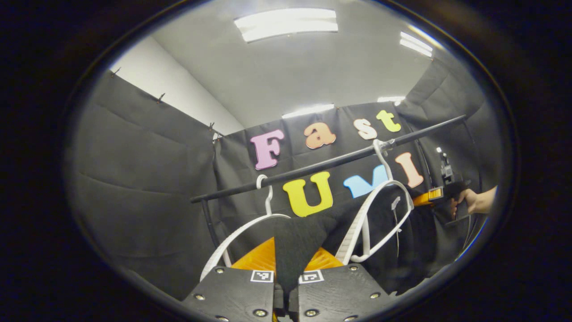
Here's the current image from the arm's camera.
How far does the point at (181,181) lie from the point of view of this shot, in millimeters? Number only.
705
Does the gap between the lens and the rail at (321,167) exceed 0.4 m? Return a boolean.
false
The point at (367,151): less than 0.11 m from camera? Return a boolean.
false
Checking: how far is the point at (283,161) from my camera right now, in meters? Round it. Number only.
1.09
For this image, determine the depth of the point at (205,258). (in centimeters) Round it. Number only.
55
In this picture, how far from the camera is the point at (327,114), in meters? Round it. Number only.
1.23
